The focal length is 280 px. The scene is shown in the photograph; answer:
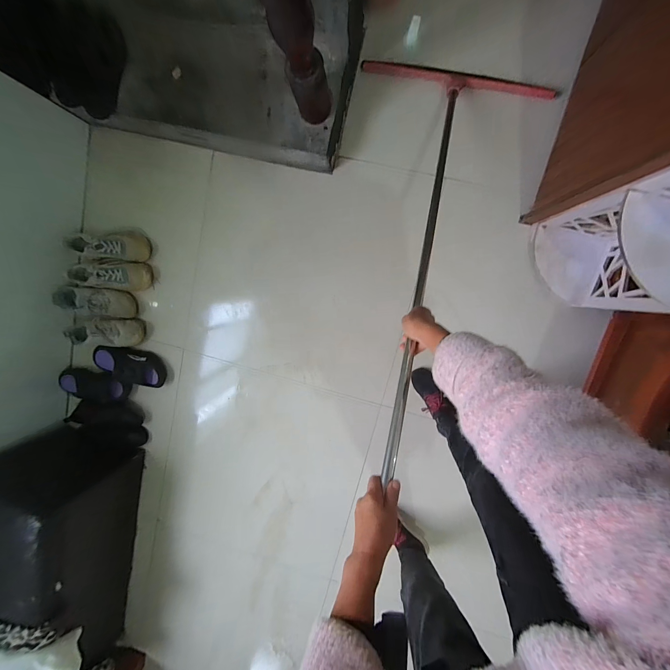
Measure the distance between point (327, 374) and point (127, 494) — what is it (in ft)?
2.72

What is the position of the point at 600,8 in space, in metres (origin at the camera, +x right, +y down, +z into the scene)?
(0.676, -0.830, 0.722)

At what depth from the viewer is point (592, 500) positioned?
0.568 feet

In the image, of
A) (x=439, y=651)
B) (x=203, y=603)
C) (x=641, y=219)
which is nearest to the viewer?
(x=439, y=651)

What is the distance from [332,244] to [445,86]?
528 mm

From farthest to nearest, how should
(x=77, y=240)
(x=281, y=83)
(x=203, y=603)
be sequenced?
(x=203, y=603) > (x=77, y=240) > (x=281, y=83)

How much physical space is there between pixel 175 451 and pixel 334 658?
1.01 metres

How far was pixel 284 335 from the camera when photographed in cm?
103.4

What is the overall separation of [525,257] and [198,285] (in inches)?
43.59

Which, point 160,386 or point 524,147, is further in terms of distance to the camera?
point 160,386

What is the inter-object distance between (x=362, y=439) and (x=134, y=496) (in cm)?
86.8

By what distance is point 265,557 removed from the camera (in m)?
1.10

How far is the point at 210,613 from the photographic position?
3.901 feet

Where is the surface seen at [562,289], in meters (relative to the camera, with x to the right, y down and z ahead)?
(0.706, -0.140, 0.881)

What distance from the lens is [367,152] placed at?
2.941 ft

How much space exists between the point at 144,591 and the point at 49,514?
0.64 meters

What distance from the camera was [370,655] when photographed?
30.8 cm

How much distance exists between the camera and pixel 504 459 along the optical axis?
0.25m

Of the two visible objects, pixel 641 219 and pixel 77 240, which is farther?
pixel 77 240

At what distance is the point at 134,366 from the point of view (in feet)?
3.28

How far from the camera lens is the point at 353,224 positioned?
967 millimetres

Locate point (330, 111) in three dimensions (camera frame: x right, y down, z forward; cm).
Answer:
(-1.3, -59.9, 76.0)

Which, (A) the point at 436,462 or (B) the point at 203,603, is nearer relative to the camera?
(A) the point at 436,462
